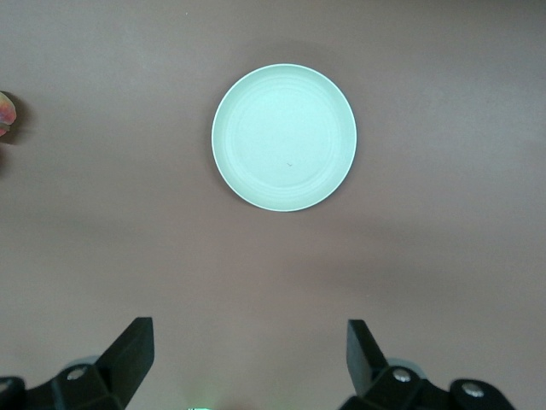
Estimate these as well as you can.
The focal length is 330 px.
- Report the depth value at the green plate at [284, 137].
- 532 mm
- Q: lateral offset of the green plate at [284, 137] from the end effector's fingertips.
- 29 mm right
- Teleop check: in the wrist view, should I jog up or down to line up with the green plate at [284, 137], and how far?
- 126 mm up
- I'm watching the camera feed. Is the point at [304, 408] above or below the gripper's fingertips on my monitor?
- below
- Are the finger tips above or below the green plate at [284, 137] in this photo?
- below
